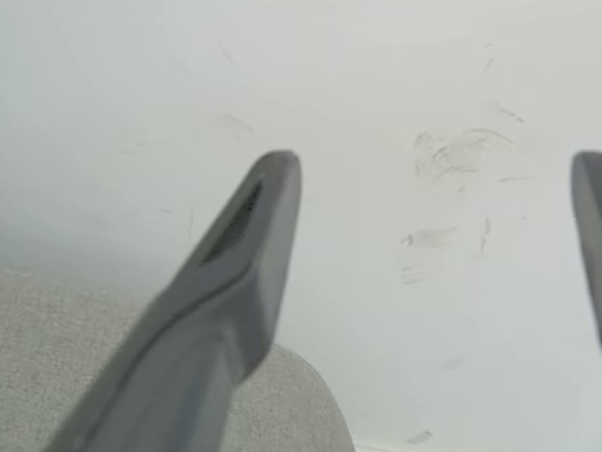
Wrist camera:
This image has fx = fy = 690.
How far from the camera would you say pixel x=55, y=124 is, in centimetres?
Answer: Depth: 52.7 cm.
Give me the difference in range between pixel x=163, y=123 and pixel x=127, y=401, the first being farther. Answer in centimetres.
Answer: Something like 45.8 cm.
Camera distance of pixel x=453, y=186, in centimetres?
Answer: Approximately 58.6 cm.
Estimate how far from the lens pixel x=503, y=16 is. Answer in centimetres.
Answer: Looks like 49.3 cm.
